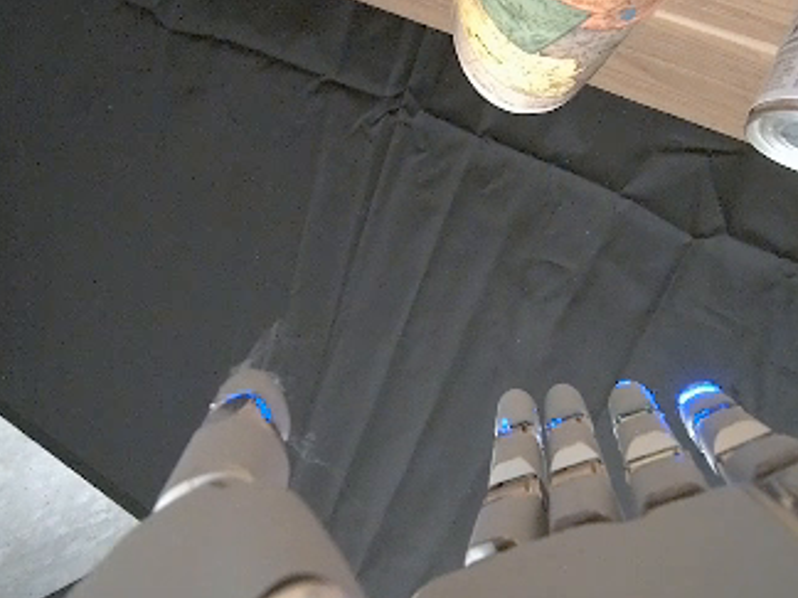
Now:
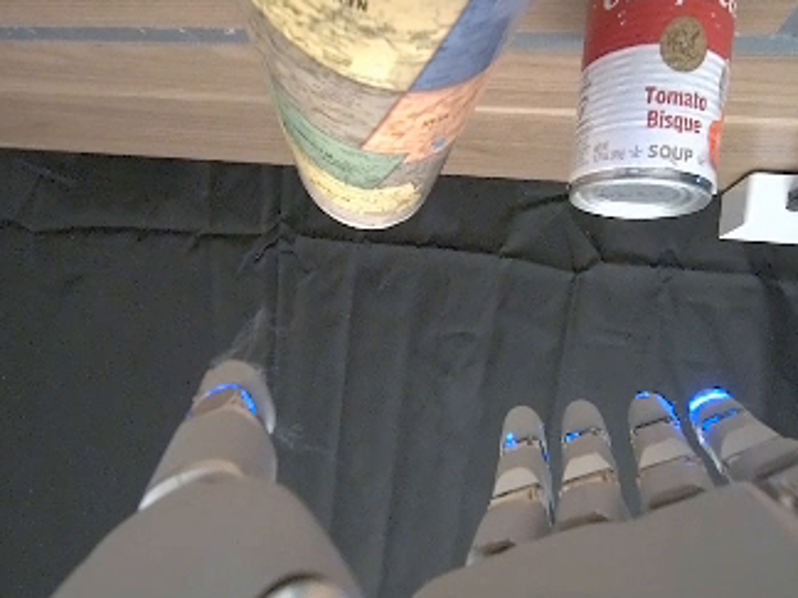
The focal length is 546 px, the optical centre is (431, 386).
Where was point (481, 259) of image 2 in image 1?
[599, 192]
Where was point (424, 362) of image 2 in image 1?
[508, 280]
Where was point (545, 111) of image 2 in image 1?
[735, 39]
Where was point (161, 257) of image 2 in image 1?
[281, 91]
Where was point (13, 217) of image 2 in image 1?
[152, 7]
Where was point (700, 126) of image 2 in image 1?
out of view
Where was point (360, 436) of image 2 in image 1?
[424, 332]
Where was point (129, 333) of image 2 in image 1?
[233, 159]
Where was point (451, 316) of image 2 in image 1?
[550, 242]
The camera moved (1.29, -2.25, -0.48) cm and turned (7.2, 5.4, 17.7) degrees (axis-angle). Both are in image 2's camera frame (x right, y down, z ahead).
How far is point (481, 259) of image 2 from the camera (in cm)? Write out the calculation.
Same point in image 1: (599, 192)
Lens distortion: small, but non-square pixels can throw off triangulation
Depth: about 69.7 cm
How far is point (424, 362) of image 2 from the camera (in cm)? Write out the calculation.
Same point in image 1: (508, 280)
Lens distortion: small, but non-square pixels can throw off triangulation
Depth: about 73.6 cm
